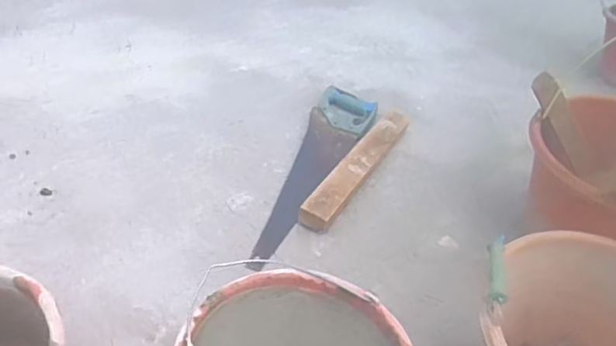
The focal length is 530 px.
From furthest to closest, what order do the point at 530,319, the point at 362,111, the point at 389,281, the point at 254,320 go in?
the point at 362,111
the point at 389,281
the point at 530,319
the point at 254,320

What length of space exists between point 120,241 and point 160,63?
2.227 feet

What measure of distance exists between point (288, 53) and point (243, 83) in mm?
258

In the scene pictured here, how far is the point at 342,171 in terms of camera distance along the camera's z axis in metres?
1.007

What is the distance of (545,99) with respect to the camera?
2.800 ft

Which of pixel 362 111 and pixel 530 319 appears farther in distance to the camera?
pixel 362 111

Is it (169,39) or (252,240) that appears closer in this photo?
(252,240)

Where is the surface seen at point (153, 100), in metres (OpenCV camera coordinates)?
(-0.373, -0.175, 1.289)

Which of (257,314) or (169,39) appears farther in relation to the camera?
(169,39)

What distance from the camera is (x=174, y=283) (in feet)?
2.753

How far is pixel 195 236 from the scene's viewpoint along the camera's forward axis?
0.925 meters

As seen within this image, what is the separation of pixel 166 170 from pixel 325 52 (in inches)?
28.93

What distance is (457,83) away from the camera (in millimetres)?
1350

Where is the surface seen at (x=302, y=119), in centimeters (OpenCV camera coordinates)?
(-1.3, -12.2, 121.4)

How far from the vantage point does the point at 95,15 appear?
5.214 ft

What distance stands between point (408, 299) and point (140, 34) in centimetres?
113.7

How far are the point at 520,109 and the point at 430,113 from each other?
204 millimetres

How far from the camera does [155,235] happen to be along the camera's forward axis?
0.923m

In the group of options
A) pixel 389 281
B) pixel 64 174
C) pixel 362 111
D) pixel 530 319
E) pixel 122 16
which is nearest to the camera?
pixel 530 319

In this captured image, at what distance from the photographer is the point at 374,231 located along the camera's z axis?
3.062 feet

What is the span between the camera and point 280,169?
1.073m

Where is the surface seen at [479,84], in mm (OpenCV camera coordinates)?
(420, -216, 1314)

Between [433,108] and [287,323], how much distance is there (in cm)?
81.9
